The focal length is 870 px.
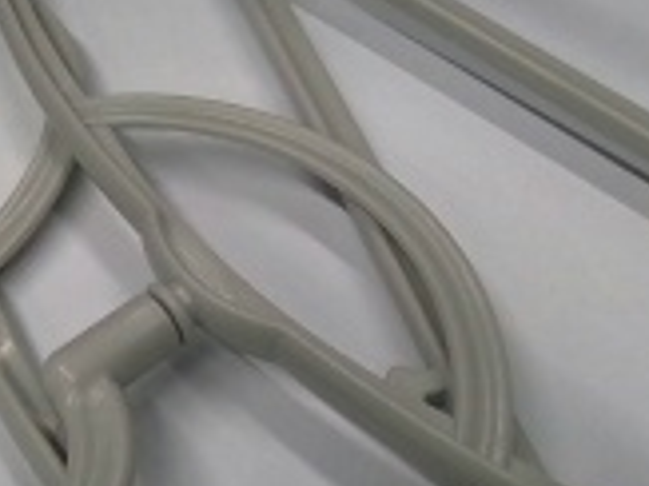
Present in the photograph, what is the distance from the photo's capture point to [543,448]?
0.161 m

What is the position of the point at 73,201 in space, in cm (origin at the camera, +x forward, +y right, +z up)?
(19.8, -5.9, 1.0)

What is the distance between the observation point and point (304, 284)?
0.183 metres

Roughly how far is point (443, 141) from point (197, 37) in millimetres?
74

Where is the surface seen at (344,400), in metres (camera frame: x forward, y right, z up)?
(0.157, 0.003, -0.029)

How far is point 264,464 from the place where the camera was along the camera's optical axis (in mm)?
157

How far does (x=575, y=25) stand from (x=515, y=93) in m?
0.033

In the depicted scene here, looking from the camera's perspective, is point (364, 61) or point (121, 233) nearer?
point (121, 233)

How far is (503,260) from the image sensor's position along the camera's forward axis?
0.189 m

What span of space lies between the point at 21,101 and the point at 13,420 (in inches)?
3.81

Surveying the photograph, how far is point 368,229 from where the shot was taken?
191 millimetres

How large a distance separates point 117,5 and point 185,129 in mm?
62

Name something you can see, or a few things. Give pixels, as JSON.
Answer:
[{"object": "hangers", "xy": [209, 316]}]

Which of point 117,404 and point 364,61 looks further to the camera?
point 364,61

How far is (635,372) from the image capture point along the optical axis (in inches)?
6.76

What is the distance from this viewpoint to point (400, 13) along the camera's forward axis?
0.244m

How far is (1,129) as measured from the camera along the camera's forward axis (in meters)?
0.213
